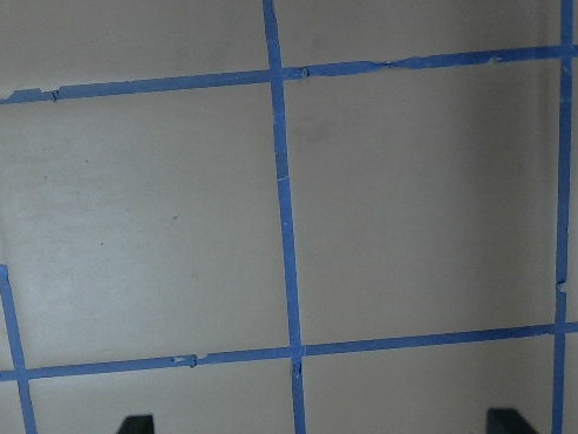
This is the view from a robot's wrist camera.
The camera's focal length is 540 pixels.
range to pixel [355, 382]: 493 mm
estimated depth of pixel [252, 304]: 476 mm
pixel [337, 82] depth from viewpoint: 444 mm
